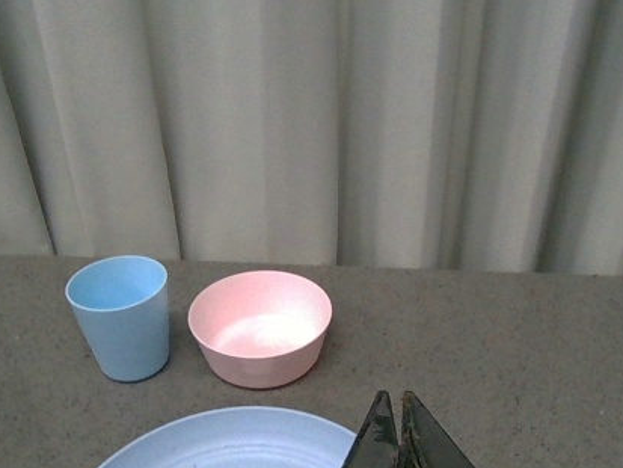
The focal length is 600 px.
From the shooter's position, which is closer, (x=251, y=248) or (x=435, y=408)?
(x=435, y=408)

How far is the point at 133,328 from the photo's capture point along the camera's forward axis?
0.459 meters

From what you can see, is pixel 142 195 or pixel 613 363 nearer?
pixel 613 363

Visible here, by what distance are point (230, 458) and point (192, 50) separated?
0.359 metres

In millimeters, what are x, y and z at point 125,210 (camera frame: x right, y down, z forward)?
(-192, -23, 630)

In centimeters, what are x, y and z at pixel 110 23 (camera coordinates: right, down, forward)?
(-17.2, -18.0, 53.2)

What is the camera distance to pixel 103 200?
2.039 feet

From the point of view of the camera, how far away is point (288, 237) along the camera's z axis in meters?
0.637

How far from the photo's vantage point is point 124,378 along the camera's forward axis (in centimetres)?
48.9

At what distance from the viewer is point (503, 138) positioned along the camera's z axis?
597 millimetres

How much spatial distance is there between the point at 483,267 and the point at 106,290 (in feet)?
1.309

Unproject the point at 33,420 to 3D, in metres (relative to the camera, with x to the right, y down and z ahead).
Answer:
(-0.214, 0.144, 0.460)

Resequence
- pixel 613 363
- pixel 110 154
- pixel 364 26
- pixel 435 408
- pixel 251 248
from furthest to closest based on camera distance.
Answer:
pixel 251 248
pixel 110 154
pixel 364 26
pixel 613 363
pixel 435 408

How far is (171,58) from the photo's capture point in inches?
22.46

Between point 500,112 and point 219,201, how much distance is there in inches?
11.64

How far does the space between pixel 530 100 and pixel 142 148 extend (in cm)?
37.3

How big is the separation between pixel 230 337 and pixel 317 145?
0.203m

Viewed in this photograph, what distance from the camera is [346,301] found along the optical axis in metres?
0.592

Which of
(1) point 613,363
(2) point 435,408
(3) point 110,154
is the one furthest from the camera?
(3) point 110,154

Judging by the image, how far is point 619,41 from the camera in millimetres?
550

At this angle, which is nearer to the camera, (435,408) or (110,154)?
(435,408)

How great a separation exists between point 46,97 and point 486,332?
47.4 centimetres

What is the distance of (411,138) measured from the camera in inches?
22.94
